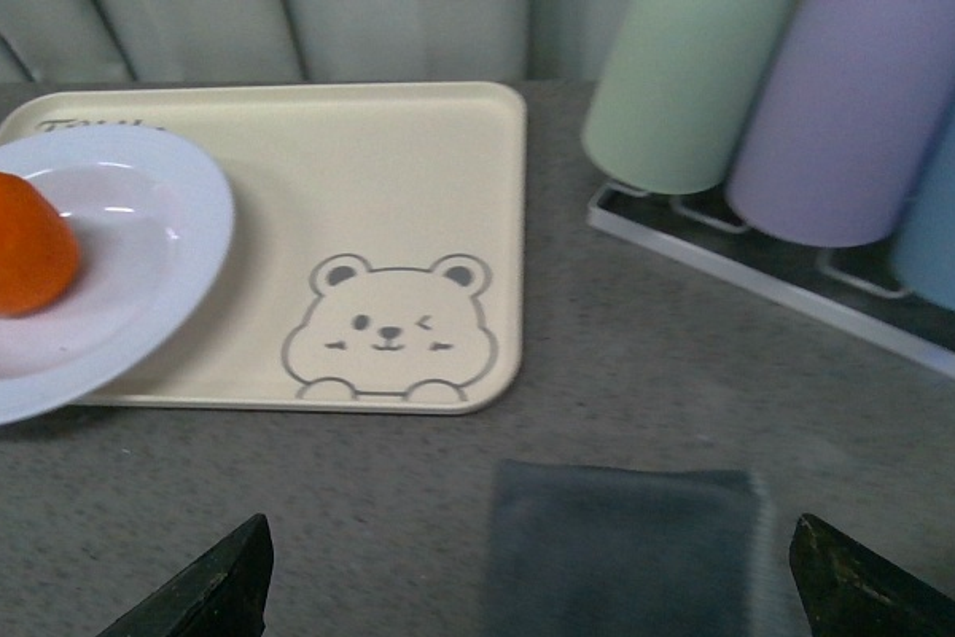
Range to the orange at x=16, y=250?
Answer:
33.2 cm.
I'm teleoperating. How do I nudge the gripper in its own frame to get to the grey cloth at x=635, y=621?
Answer:
6.0 cm to the right, 13.7 cm down, 9.6 cm forward.
how much further does the gripper need to advance to be level with the plate at x=144, y=198
Answer:
34.6 cm.
Is the orange at x=16, y=250 right of the gripper or left of it?
Answer:
Left.
